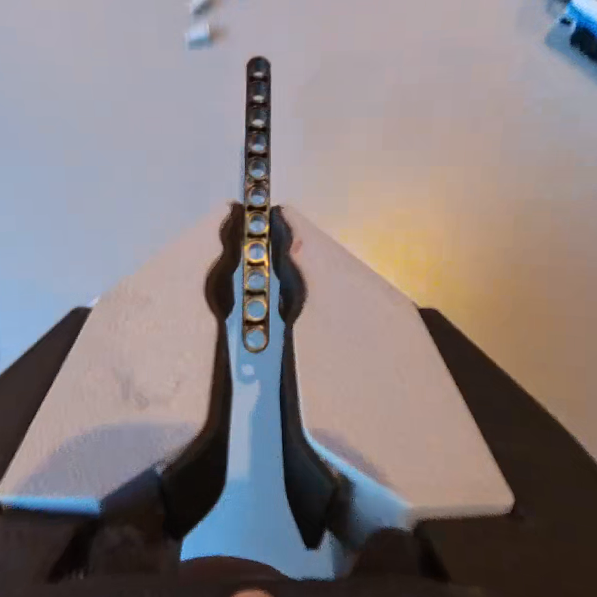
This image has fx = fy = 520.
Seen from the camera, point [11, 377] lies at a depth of 8 cm.
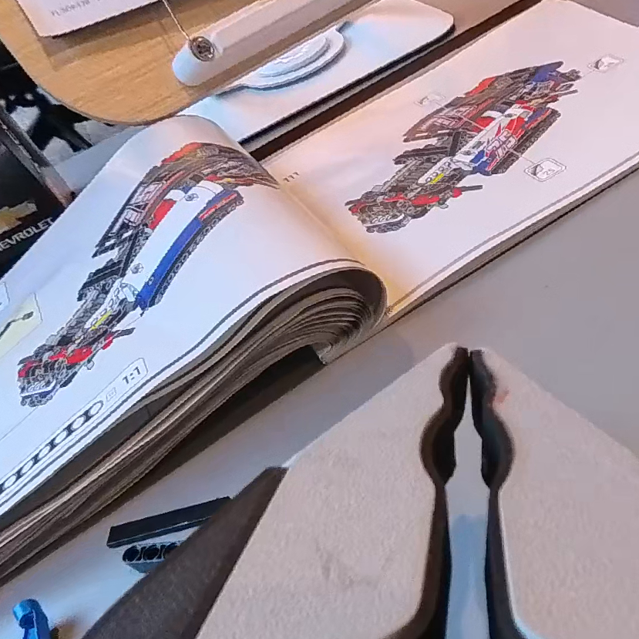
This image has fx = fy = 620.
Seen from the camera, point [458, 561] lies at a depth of 18 cm.
